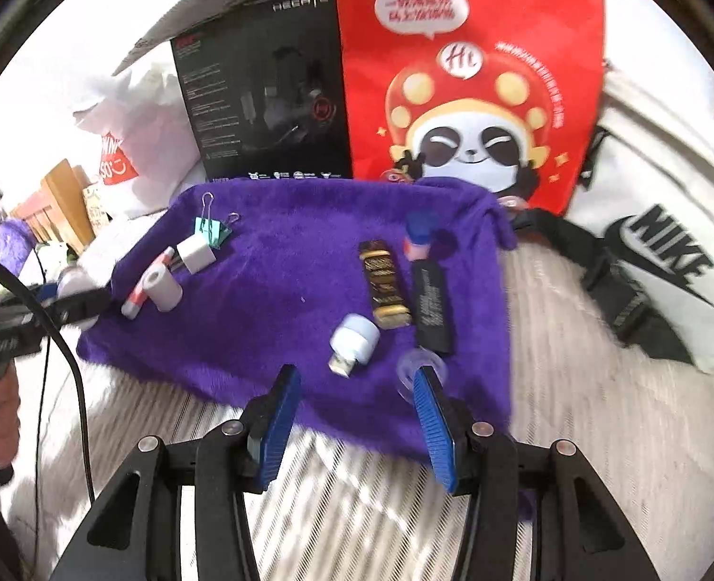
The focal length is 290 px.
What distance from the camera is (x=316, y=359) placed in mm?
179

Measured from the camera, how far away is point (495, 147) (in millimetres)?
214

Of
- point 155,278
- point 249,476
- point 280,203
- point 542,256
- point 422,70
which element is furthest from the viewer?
point 280,203

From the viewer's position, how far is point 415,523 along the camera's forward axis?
113 mm

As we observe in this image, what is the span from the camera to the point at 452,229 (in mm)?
243

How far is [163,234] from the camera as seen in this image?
0.857ft

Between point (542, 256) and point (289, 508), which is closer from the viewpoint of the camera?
point (289, 508)

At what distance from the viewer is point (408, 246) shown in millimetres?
222

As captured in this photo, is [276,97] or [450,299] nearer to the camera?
[450,299]

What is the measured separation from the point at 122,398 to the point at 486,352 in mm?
266

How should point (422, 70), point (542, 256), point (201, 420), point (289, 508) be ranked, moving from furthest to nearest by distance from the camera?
1. point (542, 256)
2. point (422, 70)
3. point (201, 420)
4. point (289, 508)

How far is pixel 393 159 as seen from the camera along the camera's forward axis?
254 millimetres

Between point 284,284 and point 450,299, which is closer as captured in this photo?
point 450,299

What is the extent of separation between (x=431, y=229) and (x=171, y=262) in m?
0.251

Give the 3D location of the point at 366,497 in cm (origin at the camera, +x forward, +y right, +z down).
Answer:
(12.5, 0.5, 10.8)

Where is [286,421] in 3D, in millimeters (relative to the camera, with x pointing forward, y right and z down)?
(91, -24, 45)

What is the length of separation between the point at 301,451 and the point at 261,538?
0.197ft

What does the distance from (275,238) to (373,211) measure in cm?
9.4

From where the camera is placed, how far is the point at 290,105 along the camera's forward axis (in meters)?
0.251

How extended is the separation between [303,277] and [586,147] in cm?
28.3

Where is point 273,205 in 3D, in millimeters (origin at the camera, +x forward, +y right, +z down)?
(285, -86, -88)

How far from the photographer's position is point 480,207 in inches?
8.60

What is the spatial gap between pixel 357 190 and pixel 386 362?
0.524 feet
